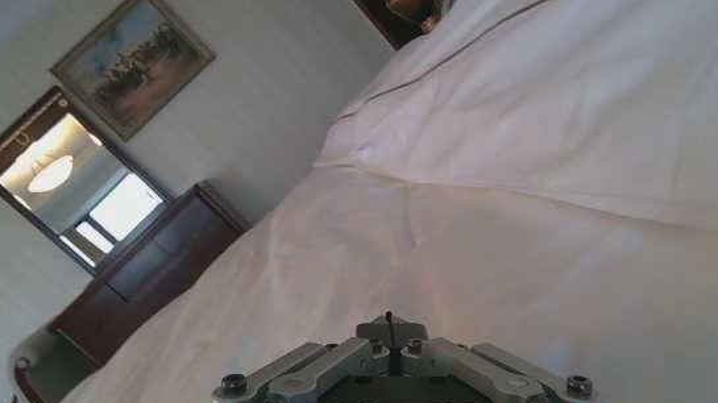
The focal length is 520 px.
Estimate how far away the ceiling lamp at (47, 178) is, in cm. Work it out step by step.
Actual size: about 31.2 cm
Opposite edges: (30, 192), (72, 160)
Size in pixels = sqrt((72 - 30)^2 + (192 - 160)^2) = 53 px
Distance from the camera = focal length * actual size / size in pixels = 520 * 31.2 / 53 = 306.1 cm
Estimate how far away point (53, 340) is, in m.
2.810
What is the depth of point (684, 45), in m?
0.233
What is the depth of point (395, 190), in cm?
72.9
